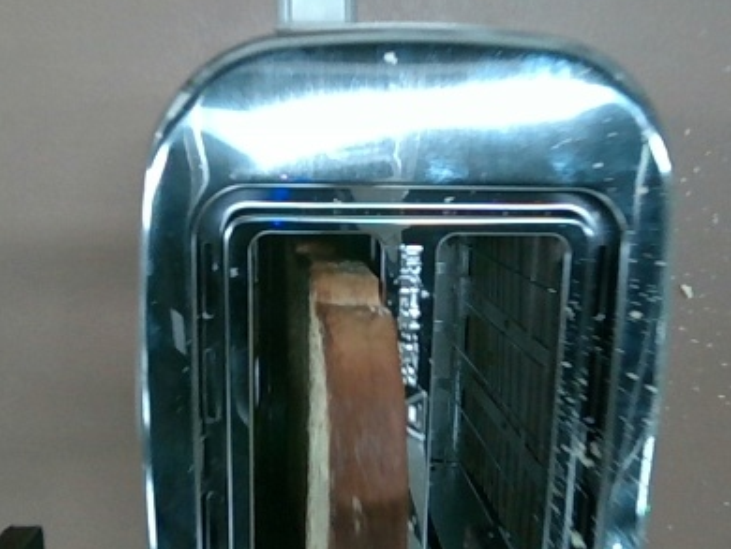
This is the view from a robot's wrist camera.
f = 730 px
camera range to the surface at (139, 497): 39.8 cm
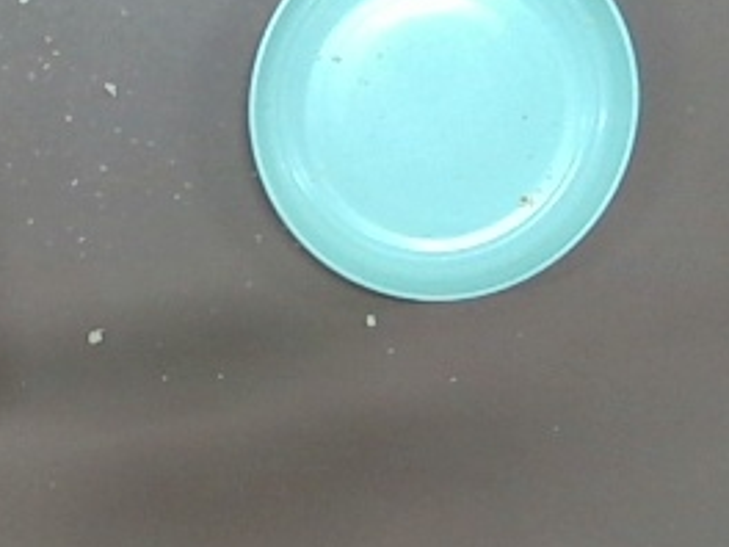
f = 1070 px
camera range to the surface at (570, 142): 57.9 cm
